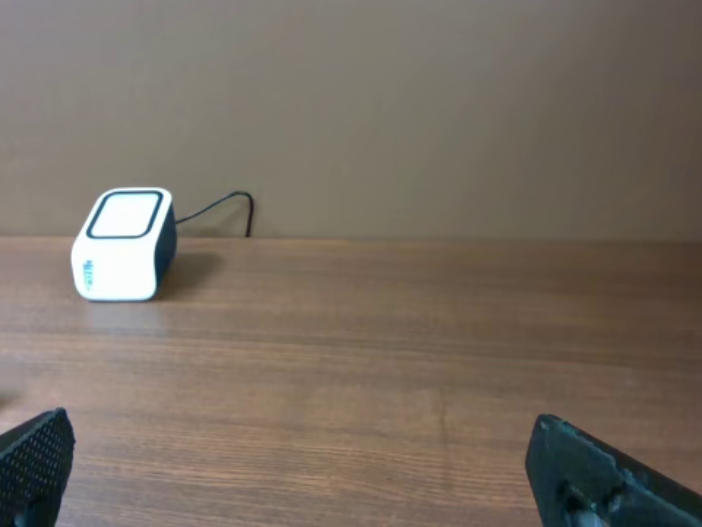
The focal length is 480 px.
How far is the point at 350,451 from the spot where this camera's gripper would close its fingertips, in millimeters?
243

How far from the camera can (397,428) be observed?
1.114 ft

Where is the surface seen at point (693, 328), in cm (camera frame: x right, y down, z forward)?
(30.7, 5.9, 46.0)

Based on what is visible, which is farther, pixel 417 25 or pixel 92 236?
pixel 417 25

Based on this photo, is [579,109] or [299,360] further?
[579,109]

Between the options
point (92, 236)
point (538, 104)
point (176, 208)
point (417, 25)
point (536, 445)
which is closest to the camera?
point (536, 445)

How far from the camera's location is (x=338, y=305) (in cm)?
48.1

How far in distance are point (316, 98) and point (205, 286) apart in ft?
0.829

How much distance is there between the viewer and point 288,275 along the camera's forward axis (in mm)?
537

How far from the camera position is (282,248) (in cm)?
60.1

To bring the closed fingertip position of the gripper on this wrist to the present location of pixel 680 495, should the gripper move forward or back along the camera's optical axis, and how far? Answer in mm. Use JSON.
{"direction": "back", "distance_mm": 27}

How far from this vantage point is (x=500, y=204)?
2.009ft

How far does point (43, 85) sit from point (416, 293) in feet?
1.686

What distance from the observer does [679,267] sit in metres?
0.571

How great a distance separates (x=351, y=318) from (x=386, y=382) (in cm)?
9.5

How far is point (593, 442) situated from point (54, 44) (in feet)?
2.156

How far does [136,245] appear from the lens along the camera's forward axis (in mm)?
464

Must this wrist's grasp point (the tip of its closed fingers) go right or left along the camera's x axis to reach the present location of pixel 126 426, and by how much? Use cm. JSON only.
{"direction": "left", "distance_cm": 15.2}

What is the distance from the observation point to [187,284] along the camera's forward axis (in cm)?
51.2

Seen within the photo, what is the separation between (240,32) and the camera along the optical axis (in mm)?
521

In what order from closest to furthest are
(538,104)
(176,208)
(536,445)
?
(536,445) < (538,104) < (176,208)

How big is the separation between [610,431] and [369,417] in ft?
0.541

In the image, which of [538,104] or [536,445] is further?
[538,104]

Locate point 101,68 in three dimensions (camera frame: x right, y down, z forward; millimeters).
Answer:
(-299, -235, 536)

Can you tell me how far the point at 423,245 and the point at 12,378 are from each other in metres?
0.464

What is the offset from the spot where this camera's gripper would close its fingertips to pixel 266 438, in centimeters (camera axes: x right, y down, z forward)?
(-4.8, 8.7, 23.1)

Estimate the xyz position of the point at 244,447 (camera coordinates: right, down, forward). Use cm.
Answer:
(-7.2, 12.5, 31.7)
